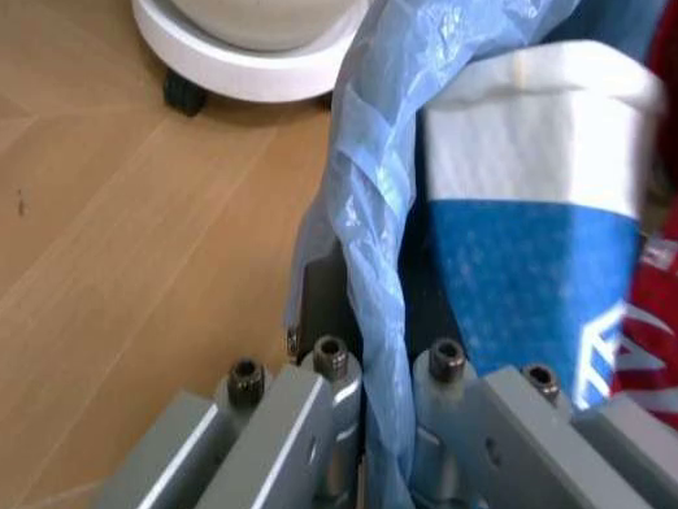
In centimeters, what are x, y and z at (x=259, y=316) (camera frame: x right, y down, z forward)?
(-9.9, 5.7, 52.3)

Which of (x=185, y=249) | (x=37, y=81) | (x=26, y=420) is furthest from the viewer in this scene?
(x=37, y=81)

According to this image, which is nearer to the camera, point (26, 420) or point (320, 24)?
point (26, 420)

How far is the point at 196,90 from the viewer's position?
0.628m

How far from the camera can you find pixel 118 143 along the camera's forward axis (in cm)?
60.2

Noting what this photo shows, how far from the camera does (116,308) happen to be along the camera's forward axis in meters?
0.495

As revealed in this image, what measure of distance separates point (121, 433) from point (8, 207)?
0.287 meters

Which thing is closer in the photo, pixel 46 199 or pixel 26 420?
pixel 26 420

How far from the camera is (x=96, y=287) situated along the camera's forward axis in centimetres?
50.2

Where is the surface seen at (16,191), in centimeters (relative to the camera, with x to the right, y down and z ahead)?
(-42.5, -6.2, 54.2)

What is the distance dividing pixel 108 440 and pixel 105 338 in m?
0.090

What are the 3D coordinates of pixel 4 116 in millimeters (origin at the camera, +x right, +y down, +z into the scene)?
(-482, -150, 592)

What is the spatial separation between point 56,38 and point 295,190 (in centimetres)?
45.0

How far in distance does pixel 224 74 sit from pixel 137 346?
11.29 inches

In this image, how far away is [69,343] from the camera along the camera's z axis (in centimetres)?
46.9

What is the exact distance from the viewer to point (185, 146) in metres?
0.620

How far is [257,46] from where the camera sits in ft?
1.849

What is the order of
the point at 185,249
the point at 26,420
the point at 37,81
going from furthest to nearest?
the point at 37,81 → the point at 185,249 → the point at 26,420

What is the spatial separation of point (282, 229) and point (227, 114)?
0.608 feet

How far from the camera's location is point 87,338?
47.5cm

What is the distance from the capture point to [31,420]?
0.430 m

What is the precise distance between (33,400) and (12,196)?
0.225 metres

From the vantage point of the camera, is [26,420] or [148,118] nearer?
[26,420]
